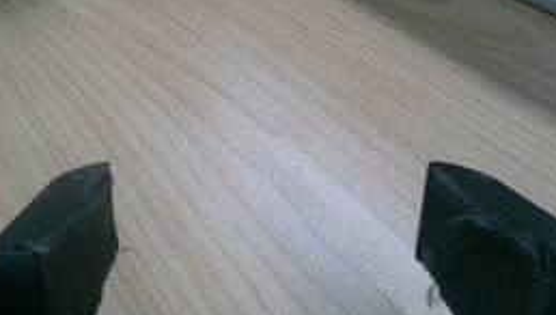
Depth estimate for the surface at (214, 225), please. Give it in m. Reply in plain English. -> From the viewpoint of this photo, the surface at (214, 225) is 0.166 m away.
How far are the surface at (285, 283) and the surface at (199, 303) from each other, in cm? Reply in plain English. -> The Euclidean distance from the surface at (285, 283) to the surface at (199, 303) measures 2.9 cm.
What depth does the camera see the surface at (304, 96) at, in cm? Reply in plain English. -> Looking through the camera, the surface at (304, 96) is about 19.0 cm away.
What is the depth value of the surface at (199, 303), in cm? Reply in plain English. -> The camera sees the surface at (199, 303) at a depth of 15.2 cm.
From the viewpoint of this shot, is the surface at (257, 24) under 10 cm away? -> No
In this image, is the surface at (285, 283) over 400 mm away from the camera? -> No
